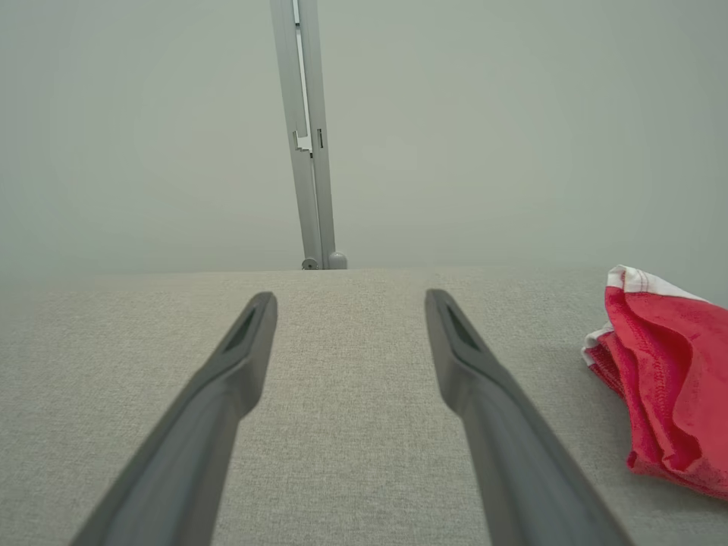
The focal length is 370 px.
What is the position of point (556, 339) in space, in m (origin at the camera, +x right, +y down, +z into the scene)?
(0.176, 0.061, 0.353)

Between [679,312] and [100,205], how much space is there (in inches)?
37.14

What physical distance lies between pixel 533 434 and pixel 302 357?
28.1 cm

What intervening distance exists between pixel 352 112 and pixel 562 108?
1.211ft

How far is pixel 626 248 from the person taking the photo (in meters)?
0.792

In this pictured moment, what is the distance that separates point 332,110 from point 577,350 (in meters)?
0.561

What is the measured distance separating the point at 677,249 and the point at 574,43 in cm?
47.0

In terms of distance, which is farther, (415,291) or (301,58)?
(301,58)

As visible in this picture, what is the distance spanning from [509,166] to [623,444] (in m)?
0.571

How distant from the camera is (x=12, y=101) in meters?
0.659

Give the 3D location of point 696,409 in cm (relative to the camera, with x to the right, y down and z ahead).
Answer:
(19.6, 8.0, 22.7)

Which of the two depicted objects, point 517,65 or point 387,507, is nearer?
point 387,507

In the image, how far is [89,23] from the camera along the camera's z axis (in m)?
0.603

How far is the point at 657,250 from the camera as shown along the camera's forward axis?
0.792 meters

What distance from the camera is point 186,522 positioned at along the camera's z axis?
5.5cm

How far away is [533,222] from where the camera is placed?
0.773 m

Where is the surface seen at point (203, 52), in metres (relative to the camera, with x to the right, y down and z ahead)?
(-0.280, -0.387, 0.629)

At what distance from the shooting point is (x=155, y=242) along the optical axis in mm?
798

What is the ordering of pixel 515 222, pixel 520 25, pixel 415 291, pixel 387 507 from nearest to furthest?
pixel 387 507, pixel 415 291, pixel 520 25, pixel 515 222

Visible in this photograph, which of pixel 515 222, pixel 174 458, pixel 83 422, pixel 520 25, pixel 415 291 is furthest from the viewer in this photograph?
pixel 515 222

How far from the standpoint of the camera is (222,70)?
64.2 cm

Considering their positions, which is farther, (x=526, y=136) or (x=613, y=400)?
(x=526, y=136)

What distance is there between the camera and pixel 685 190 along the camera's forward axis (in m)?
0.732
